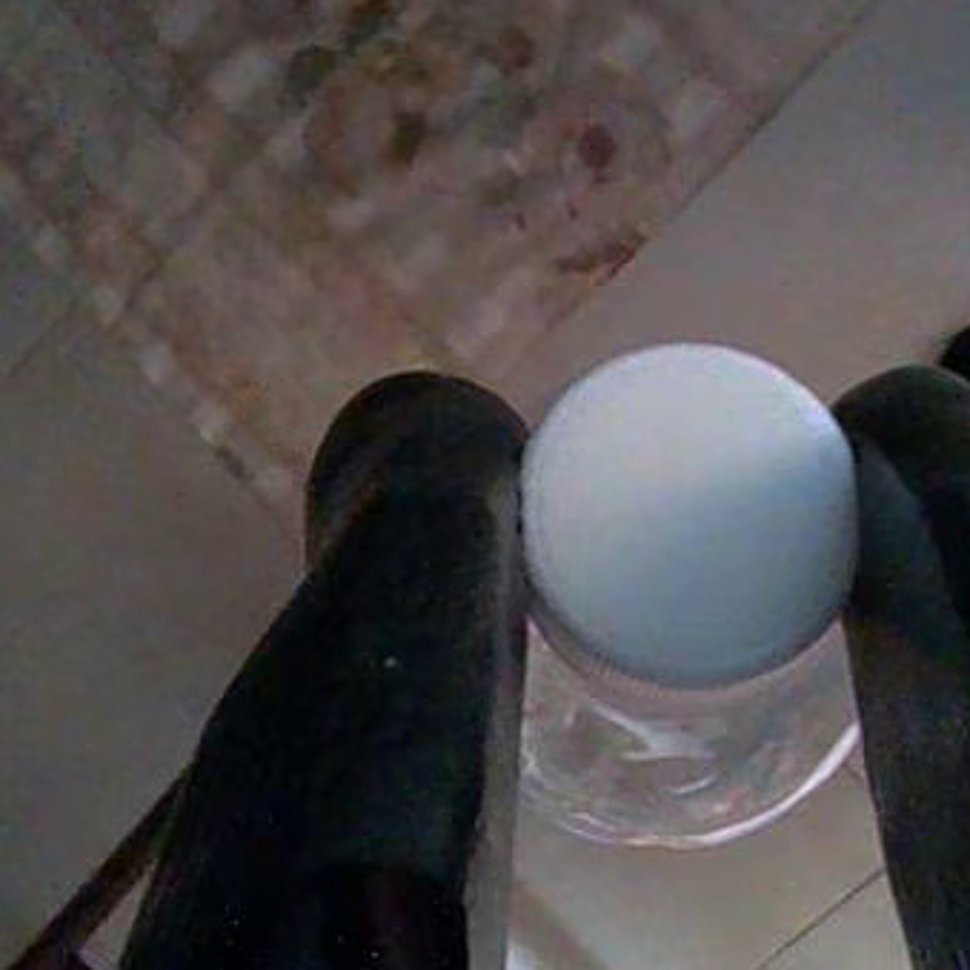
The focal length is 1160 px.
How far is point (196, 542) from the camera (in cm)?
76.3
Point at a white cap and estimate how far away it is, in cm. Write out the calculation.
Location: (688, 479)
Endpoints: (688, 344), (688, 685)
Size in pixels = 685 − 344 = 341 px
Actual size ≈ 2.7 cm
Depth = focal length × actual size ÷ size in pixels = 1160 × 2.7 ÷ 341 = 9.2 cm
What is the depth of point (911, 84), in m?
0.640
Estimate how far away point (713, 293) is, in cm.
67.5
